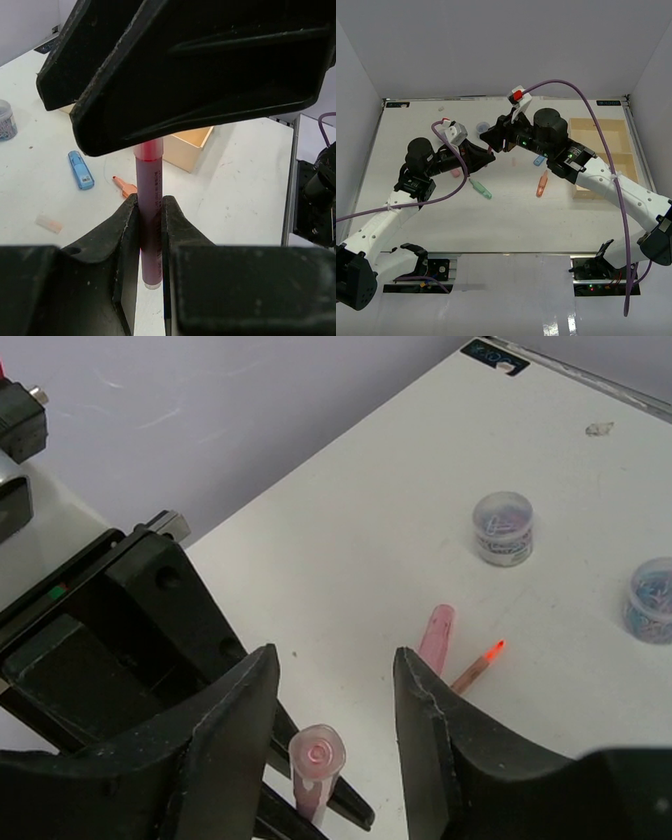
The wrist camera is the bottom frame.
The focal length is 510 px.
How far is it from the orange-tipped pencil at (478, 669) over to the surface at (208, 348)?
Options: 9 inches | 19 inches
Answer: 19 inches
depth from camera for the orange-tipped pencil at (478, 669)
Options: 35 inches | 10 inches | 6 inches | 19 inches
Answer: 19 inches
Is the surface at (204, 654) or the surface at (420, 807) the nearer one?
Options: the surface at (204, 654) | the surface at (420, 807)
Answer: the surface at (420, 807)
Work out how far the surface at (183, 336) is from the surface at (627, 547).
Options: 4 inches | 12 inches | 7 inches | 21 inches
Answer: 21 inches
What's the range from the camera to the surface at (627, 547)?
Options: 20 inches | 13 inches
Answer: 20 inches
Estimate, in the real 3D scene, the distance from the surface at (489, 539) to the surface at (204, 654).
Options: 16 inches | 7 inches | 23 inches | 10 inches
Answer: 16 inches
